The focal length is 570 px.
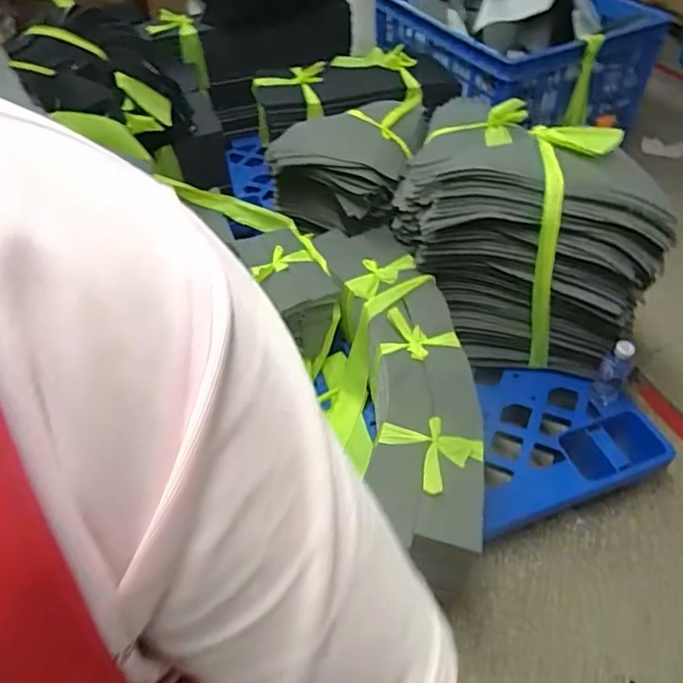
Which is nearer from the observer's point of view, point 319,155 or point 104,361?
point 104,361

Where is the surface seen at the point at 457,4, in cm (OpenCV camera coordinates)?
(40.1, -116.4, 195.5)

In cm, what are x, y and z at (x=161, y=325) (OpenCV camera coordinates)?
(-4.7, -0.4, 14.9)

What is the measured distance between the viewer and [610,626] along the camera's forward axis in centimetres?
104.0

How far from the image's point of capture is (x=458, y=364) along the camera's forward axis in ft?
3.423

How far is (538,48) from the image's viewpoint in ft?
5.373

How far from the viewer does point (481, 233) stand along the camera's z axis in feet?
3.553

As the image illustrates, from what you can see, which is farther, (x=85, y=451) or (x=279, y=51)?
(x=279, y=51)

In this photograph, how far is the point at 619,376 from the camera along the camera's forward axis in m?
1.105

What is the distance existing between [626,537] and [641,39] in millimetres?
1433

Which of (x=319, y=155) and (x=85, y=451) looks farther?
(x=319, y=155)

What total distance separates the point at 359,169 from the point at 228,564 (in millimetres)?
1169

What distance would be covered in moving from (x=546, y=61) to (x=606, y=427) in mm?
1009

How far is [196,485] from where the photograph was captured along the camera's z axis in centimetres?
16.0

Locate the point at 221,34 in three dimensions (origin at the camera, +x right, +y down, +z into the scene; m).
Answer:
(-0.378, -0.967, 1.780)

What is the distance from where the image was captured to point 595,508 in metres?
1.171

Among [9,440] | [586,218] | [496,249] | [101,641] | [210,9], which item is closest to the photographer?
[9,440]

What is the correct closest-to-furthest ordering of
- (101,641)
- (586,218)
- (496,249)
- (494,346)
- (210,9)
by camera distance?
(101,641) < (586,218) < (496,249) < (494,346) < (210,9)

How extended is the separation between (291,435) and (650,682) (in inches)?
43.53

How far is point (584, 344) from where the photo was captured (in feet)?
3.762

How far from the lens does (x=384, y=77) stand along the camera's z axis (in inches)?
66.26

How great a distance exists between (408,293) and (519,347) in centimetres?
27.4

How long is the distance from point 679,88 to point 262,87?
175.1cm
